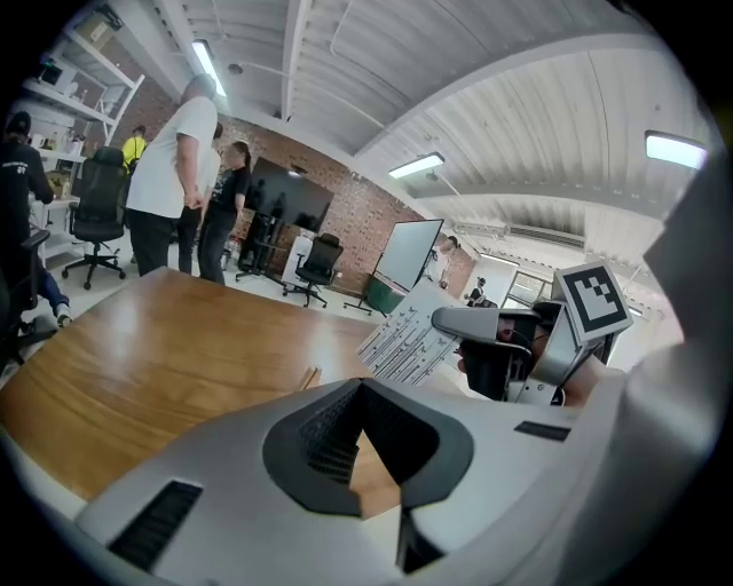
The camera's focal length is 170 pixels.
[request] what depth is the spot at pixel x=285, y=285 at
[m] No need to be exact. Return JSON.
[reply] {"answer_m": 2.5}
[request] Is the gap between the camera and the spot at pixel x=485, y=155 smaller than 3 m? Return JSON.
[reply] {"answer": true}
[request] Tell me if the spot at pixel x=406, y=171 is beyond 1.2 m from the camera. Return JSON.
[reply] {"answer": true}
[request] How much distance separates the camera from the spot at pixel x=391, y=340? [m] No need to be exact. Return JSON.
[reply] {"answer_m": 0.2}
